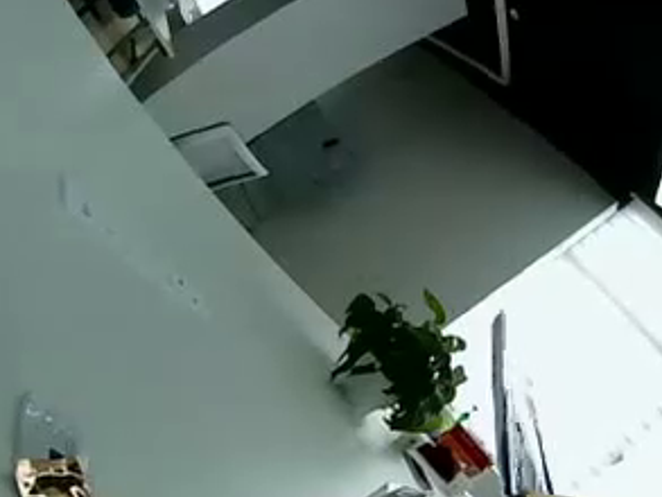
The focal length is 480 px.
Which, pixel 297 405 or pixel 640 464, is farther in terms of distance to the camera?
pixel 640 464

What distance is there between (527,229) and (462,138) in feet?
2.97

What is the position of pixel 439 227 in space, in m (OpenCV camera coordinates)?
(0.695, -0.139, 3.020)

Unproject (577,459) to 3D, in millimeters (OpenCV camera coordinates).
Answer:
(1227, 1127, 2082)

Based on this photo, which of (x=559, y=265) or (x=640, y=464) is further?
(x=559, y=265)

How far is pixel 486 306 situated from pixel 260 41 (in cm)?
209.8

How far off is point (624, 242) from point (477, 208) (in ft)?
3.23

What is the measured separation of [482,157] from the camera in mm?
3196

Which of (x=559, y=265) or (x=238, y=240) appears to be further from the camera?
(x=559, y=265)

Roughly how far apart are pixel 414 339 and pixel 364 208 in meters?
2.23

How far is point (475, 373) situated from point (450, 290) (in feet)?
1.74

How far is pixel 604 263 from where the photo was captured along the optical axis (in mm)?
2548

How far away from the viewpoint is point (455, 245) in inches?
114.95

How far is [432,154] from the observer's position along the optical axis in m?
3.33

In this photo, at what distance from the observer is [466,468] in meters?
1.57

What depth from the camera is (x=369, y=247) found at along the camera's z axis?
3.12 meters

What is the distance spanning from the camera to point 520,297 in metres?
2.66

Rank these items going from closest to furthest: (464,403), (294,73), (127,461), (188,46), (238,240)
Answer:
(127,461) < (238,240) < (464,403) < (188,46) < (294,73)

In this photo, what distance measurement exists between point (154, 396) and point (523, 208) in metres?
2.87

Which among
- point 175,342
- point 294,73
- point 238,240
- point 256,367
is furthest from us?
point 294,73

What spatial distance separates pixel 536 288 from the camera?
264.9 centimetres

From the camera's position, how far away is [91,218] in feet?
1.68

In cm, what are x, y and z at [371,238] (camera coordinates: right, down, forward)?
(26.7, -6.6, 314.7)
